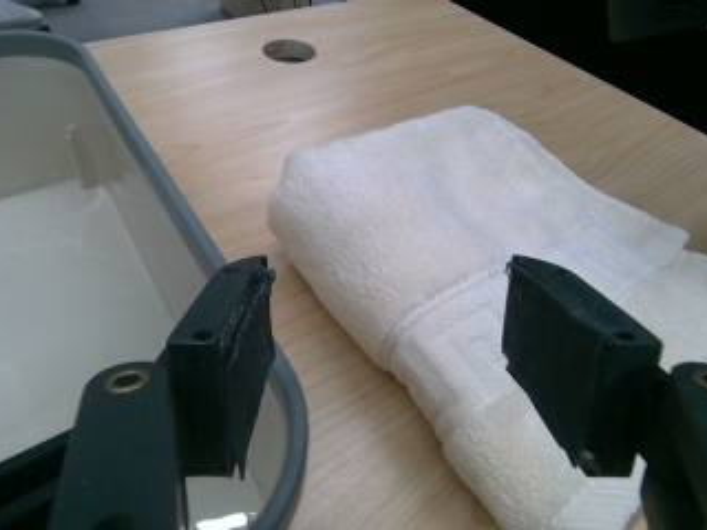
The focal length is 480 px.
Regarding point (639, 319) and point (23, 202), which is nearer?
point (639, 319)

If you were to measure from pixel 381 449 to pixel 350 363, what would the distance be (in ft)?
0.139

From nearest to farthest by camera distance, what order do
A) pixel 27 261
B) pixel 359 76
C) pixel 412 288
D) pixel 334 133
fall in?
1. pixel 412 288
2. pixel 27 261
3. pixel 334 133
4. pixel 359 76

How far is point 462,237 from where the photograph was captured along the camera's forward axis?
215 mm

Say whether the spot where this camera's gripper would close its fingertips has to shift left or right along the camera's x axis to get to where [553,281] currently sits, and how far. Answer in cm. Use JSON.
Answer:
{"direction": "right", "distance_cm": 3.1}

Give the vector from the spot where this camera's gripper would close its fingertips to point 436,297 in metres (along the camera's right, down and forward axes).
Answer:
(0.027, 0.005, 0.081)

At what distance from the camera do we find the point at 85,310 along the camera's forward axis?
226 millimetres

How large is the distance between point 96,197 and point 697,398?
29.5 cm

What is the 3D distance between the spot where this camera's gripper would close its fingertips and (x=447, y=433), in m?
0.087

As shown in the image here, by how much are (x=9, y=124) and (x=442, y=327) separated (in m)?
0.245

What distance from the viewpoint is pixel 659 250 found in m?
0.254

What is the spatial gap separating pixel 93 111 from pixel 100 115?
0.57 inches

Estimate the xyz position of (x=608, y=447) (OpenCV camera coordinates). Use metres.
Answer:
(0.039, 0.028, 0.075)

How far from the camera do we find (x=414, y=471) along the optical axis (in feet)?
0.644

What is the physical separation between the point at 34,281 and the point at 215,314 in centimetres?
20.8

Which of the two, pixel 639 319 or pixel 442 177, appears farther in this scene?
pixel 442 177

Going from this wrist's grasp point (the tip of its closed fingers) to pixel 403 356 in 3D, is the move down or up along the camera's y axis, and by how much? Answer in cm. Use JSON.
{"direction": "down", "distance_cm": 2.8}

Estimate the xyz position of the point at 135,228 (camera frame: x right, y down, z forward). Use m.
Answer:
(-0.115, -0.019, 0.250)

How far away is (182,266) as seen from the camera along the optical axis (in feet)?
0.586

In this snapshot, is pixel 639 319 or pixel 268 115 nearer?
pixel 639 319

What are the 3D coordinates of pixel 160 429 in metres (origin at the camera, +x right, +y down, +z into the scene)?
(-0.023, 0.020, 0.056)

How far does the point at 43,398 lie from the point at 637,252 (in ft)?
0.938

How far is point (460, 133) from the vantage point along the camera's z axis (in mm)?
280

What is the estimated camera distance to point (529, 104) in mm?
420

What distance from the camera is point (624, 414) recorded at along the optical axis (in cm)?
7.3

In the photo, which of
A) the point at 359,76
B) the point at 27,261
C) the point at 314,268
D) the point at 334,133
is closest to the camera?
the point at 314,268

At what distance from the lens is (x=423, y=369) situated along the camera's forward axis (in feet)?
0.598
